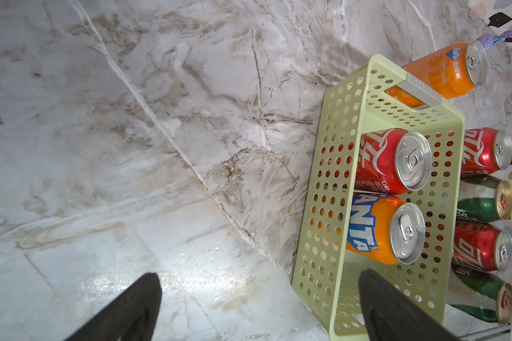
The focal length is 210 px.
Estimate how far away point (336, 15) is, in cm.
31.8
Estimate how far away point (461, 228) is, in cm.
31.4
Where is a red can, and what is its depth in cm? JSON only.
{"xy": [483, 244], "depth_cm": 28.7}
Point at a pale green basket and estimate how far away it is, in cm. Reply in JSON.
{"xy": [359, 109], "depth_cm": 22.4}
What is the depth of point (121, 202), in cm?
20.1
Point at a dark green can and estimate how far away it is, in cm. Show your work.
Location: (486, 193)
Edge pixels: (483, 221), (487, 175)
Size in the image = √((487 - 483)² + (221 - 175)²) = 46 px
Physical size ≈ 6.3 cm
Distance = focal length × physical size / size in the image = 210 × 6.3 / 46 = 28.8 cm
